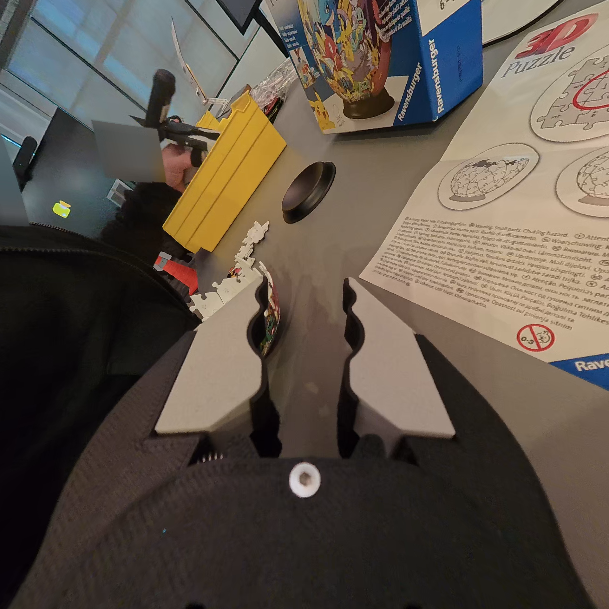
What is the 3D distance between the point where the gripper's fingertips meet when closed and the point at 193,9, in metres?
5.71

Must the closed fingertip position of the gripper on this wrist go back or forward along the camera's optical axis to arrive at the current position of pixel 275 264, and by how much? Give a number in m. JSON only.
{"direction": "forward", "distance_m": 0.158}

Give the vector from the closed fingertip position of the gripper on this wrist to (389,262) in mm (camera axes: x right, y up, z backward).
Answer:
(60, 15, -30)

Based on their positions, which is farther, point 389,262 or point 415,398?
point 389,262

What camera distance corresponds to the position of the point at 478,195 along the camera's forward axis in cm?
15.5

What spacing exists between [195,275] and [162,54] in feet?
11.58

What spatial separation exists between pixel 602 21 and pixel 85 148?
150.81 inches

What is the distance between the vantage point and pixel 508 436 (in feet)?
0.20

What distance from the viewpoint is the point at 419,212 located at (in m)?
0.18

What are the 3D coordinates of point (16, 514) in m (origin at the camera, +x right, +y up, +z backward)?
(-0.198, -0.144, -0.176)

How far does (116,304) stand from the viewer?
248 mm

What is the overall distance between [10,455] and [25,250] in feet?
0.51

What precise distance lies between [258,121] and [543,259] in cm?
48.7

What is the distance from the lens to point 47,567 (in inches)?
1.65

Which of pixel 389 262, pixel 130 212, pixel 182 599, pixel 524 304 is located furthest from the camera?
pixel 130 212

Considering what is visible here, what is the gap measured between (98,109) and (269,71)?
2.64m

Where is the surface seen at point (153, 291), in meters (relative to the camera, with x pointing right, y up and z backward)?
(-0.176, 0.015, -0.296)

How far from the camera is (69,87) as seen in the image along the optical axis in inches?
138.61

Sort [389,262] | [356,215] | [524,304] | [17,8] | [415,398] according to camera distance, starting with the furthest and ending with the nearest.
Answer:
[17,8], [356,215], [389,262], [524,304], [415,398]

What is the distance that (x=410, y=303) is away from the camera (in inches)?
6.19

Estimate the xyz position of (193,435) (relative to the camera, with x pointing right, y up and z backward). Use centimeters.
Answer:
(-2.7, -3.1, -6.1)

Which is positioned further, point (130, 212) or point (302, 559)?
point (130, 212)

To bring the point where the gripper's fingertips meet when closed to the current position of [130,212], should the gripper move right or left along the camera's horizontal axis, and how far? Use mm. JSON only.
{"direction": "left", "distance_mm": 410}

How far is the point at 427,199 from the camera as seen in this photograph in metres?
0.18

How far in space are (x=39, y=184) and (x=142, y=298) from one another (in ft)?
12.33

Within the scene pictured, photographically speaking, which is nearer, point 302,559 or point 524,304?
point 302,559

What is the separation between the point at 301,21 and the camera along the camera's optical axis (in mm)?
241
